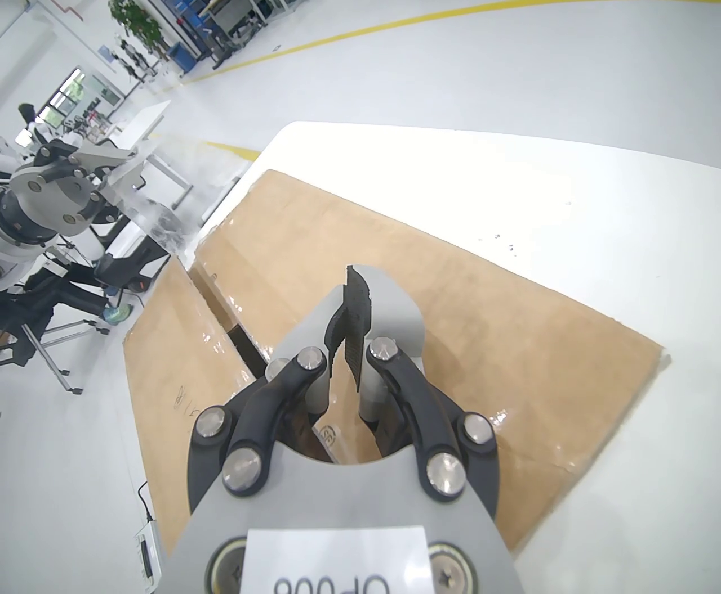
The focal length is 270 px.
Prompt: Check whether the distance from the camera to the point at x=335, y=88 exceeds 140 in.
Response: no

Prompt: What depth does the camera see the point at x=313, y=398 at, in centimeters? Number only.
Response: 8.2

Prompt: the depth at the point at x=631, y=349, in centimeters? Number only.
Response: 7.9

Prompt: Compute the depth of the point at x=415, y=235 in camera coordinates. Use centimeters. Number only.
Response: 15.3

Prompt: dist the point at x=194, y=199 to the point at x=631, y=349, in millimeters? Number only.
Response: 2460

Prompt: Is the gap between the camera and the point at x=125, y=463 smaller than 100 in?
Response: yes

